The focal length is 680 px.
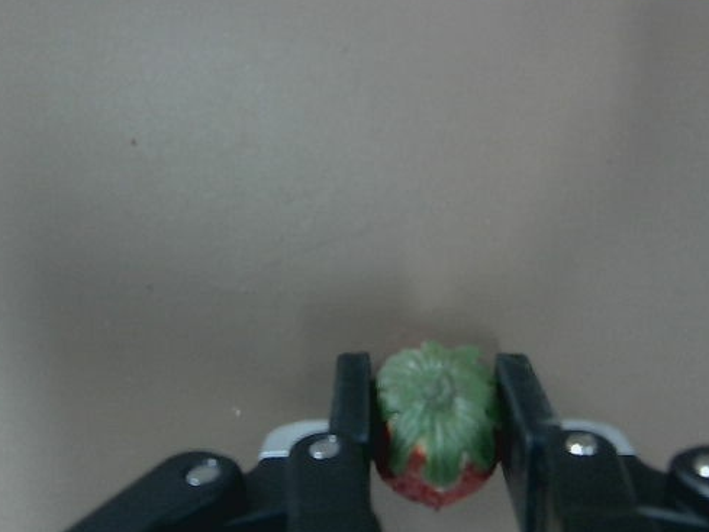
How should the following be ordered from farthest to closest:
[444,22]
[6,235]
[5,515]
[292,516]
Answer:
[5,515]
[6,235]
[444,22]
[292,516]

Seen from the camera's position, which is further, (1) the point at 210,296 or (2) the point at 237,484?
(1) the point at 210,296

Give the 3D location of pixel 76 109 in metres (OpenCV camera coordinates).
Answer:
(-0.059, -0.034, 0.146)

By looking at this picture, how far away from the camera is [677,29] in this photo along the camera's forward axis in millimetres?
133

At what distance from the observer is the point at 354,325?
15.6 centimetres

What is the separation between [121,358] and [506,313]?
90 mm

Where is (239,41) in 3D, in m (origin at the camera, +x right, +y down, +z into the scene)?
(-0.024, -0.047, 0.140)

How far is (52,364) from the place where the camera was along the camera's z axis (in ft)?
0.539

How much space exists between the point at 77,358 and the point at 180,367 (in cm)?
2.4

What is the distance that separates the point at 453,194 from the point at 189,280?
6.2 centimetres

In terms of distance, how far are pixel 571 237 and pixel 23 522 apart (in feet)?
0.499

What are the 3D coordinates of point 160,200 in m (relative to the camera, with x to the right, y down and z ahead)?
(-0.043, -0.014, 0.151)

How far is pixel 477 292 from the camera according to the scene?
0.152m

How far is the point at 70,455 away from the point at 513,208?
0.122 metres

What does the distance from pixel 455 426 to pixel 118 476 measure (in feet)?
0.294

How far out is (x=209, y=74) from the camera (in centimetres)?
14.2

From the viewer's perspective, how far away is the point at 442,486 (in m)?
0.132

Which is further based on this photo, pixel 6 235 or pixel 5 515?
pixel 5 515

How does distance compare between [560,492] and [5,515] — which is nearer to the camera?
[560,492]

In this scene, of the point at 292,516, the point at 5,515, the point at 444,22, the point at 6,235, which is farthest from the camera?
the point at 5,515

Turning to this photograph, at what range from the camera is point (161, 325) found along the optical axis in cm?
15.9

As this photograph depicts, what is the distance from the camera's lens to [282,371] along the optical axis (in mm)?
161

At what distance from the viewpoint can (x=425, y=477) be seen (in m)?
0.132
